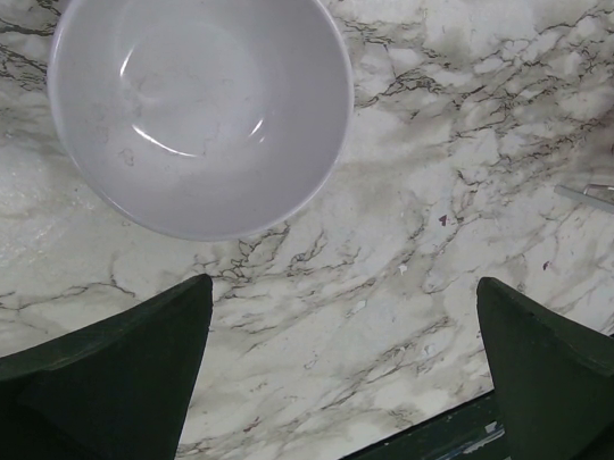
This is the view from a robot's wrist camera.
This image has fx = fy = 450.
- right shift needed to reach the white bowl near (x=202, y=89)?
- No
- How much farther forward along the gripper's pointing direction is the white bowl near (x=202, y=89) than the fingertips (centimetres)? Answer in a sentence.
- The approach depth from the fingertips to the white bowl near (x=202, y=89) is about 10.2 cm.
